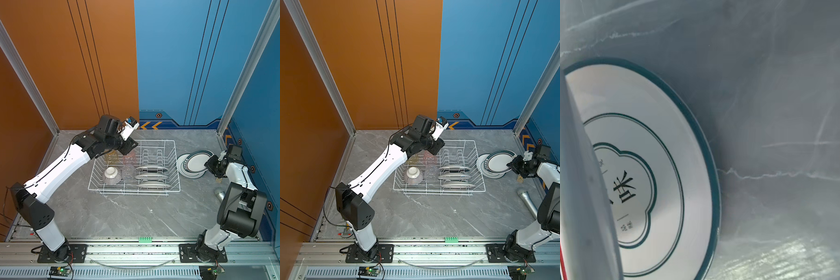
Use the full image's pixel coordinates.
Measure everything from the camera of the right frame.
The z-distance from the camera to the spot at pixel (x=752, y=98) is 0.170 m.
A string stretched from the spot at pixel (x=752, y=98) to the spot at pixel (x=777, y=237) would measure 0.075 m.
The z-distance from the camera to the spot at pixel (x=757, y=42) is 0.167 m.
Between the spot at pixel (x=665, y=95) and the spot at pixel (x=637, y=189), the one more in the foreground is the spot at pixel (x=665, y=95).
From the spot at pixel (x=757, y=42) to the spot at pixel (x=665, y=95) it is 0.057 m.
